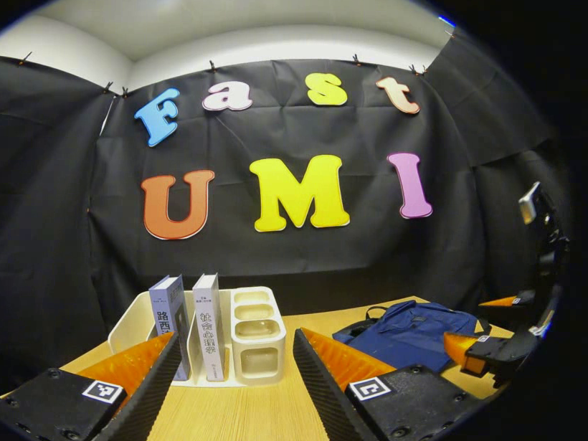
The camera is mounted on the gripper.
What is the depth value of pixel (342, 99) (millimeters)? 852mm
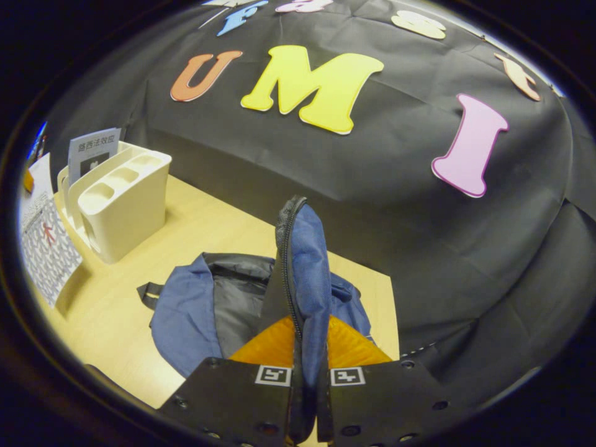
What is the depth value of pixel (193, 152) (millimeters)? 637mm
